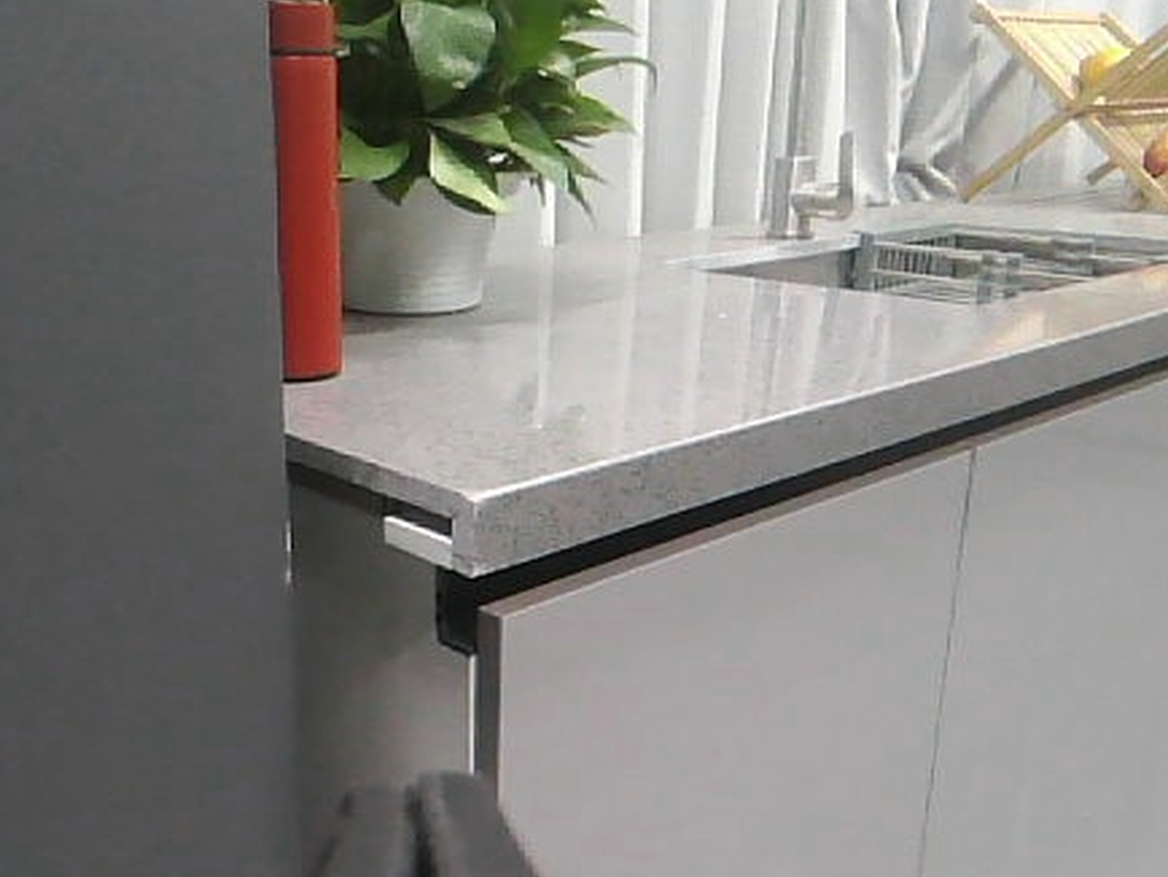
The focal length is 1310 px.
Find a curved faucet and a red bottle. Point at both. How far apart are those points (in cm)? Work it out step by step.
Curved faucet: pixel (795, 197), depth ≈ 167.8 cm
Red bottle: pixel (305, 28), depth ≈ 80.4 cm
Gap in the image plane ≈ 55.5 cm
Depth gap = 167.8 − 80.4 = 87.4 cm
Straight-line distance = √(gap in the image plane² + depth gap²) = √(55.5² + 87.4²) = 103.5 cm
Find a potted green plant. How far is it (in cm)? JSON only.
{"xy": [466, 28], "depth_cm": 97.3}
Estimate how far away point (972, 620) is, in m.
1.027
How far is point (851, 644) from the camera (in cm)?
91.2
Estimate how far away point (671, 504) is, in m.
0.741
